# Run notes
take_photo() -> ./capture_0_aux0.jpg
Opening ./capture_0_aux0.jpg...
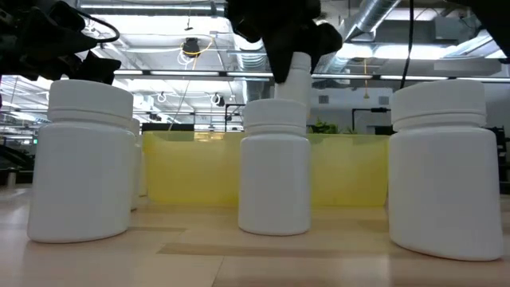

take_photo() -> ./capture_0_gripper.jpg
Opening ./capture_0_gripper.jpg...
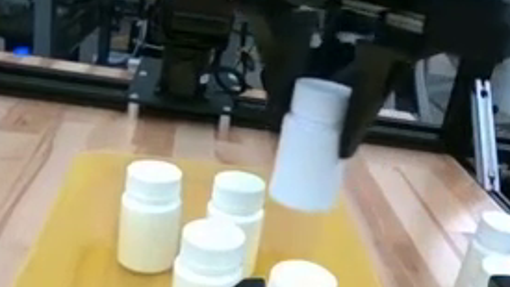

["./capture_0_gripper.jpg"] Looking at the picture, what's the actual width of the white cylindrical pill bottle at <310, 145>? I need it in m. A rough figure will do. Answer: 0.03 m
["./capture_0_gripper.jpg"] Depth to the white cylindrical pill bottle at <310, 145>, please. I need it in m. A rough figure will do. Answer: 0.33 m
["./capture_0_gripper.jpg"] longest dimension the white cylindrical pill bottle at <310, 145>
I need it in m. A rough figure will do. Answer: 0.07 m
